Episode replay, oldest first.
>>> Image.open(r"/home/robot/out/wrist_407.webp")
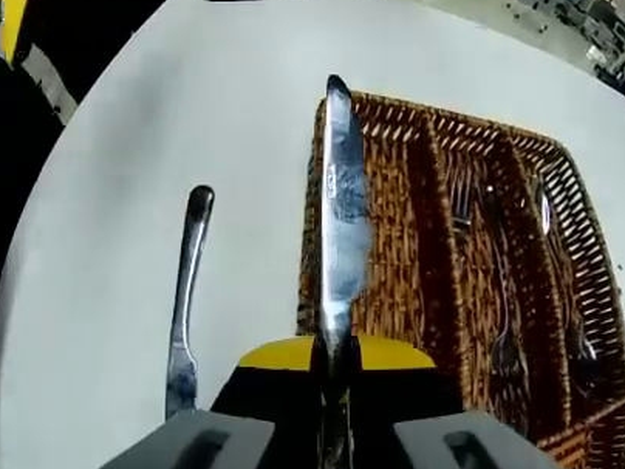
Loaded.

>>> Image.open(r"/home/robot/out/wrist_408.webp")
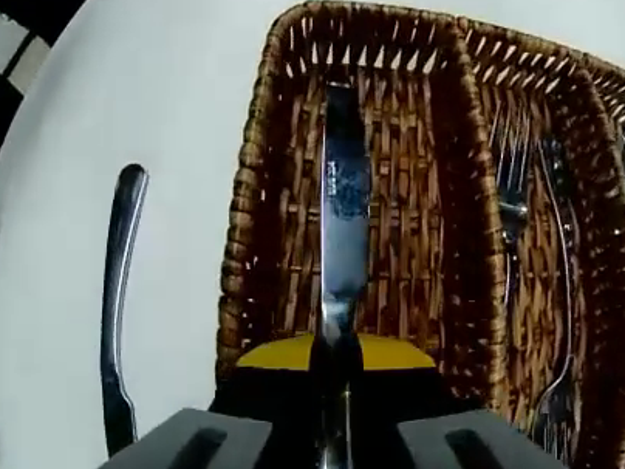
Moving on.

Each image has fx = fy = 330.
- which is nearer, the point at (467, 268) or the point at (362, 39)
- the point at (467, 268)
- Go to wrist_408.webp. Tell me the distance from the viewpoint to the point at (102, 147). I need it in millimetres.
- around 169mm
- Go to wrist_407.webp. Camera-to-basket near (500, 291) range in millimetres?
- around 222mm
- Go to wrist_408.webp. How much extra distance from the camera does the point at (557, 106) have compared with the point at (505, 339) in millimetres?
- around 55mm
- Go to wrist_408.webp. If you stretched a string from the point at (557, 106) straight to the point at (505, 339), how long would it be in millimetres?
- around 150mm
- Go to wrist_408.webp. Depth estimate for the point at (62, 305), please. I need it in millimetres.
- around 146mm
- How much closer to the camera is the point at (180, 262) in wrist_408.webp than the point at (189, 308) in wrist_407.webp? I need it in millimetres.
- 48mm
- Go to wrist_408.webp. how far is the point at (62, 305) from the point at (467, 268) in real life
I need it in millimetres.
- around 209mm
